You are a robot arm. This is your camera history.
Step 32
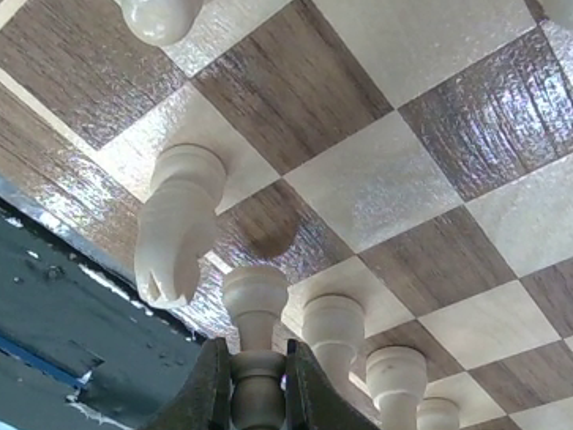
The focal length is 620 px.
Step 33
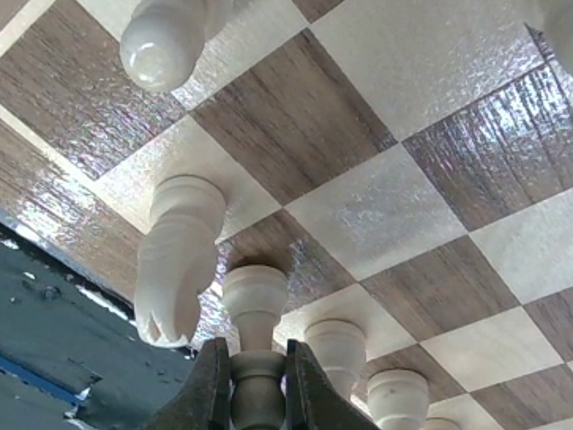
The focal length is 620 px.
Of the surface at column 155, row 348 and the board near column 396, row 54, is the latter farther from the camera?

No

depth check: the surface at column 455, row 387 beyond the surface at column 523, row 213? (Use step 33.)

Yes

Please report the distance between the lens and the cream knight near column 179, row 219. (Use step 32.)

12.2cm

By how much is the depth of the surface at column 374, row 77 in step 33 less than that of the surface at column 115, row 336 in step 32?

11.0cm

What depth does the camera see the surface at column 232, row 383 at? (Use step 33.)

13.3cm

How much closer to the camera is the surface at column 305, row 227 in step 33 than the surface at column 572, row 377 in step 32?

4.3cm

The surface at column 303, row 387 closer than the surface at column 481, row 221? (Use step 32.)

Yes

